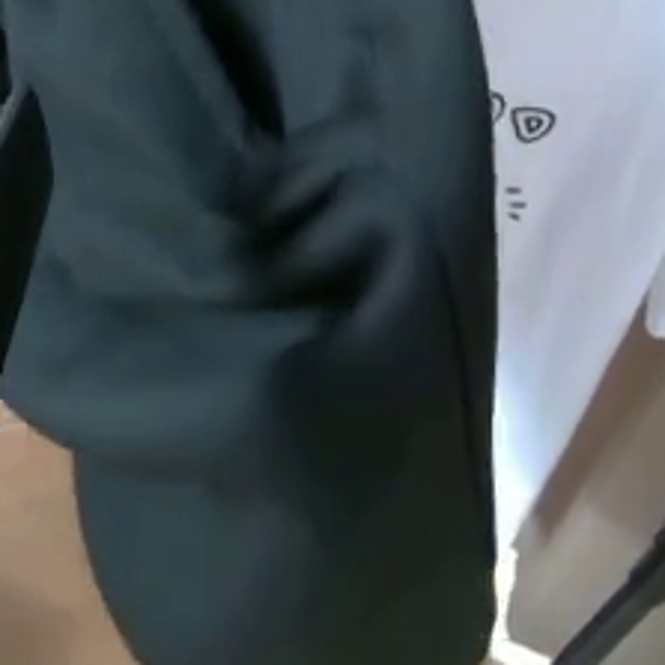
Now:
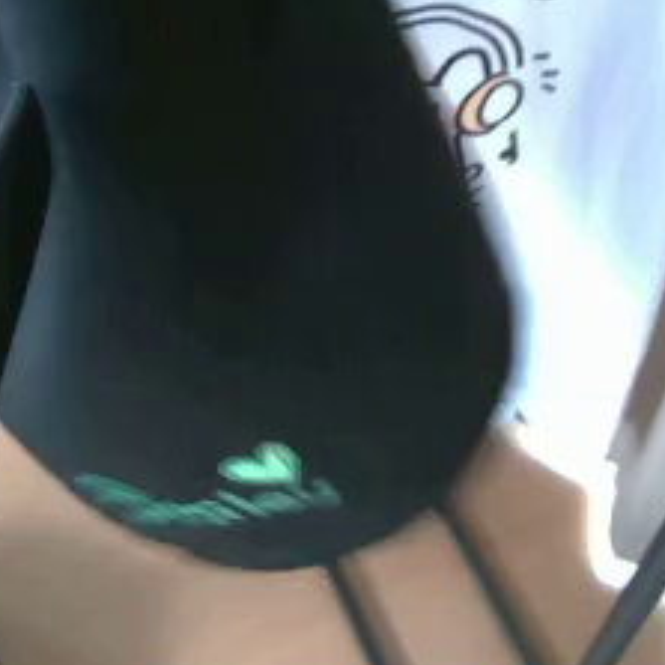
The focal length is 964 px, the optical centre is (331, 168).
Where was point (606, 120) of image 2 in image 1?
[562, 253]
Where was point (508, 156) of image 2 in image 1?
hidden
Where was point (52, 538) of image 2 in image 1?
out of view
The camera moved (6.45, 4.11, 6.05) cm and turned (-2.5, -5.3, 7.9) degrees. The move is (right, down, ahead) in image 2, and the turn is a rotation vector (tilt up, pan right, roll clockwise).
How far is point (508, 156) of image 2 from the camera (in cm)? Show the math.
Same point in image 1: hidden, so can't triangulate
Depth by eye ≈ 78.0 cm
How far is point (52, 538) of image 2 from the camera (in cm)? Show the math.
Same point in image 1: out of view, so can't triangulate
Depth by eye ≈ 120.3 cm
